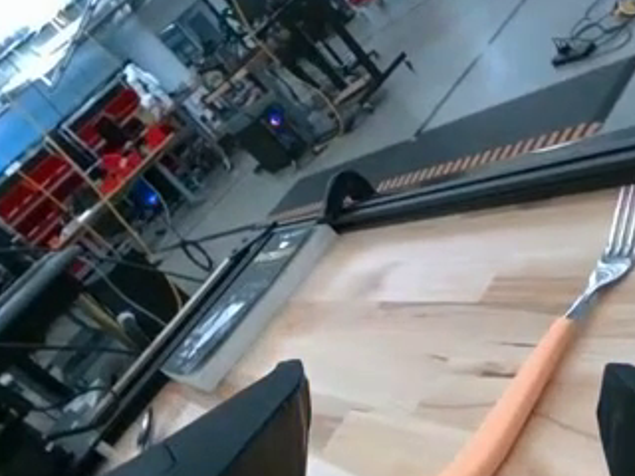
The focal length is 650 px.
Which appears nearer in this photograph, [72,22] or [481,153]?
[481,153]

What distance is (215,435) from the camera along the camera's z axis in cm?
7.7

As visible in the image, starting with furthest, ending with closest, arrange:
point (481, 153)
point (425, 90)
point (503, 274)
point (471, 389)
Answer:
point (425, 90)
point (481, 153)
point (503, 274)
point (471, 389)

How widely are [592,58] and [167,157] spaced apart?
3.36m

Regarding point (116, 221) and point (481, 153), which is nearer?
point (481, 153)

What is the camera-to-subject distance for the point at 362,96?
206.77 inches

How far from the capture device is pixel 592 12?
11.419ft

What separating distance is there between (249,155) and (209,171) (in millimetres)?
371

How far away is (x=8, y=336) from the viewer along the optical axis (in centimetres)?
119.7

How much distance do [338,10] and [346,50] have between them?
52.9cm

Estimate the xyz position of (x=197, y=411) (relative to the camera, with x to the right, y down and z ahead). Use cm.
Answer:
(-11.2, 16.6, 62.0)

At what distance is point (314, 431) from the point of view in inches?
17.10

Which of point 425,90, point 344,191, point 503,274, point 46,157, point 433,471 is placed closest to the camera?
point 433,471

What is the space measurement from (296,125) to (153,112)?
1.06m

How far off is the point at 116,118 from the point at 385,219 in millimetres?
4763

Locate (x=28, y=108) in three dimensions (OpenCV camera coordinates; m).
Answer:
(-2.022, -0.909, 4.928)

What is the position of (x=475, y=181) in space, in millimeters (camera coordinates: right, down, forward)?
(126, -45, 505)

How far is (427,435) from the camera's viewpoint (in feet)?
1.13

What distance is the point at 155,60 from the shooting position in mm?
5074

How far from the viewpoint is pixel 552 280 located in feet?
1.20

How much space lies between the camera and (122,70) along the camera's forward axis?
5.00 metres

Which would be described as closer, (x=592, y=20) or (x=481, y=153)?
(x=481, y=153)

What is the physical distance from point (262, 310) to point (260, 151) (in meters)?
4.66
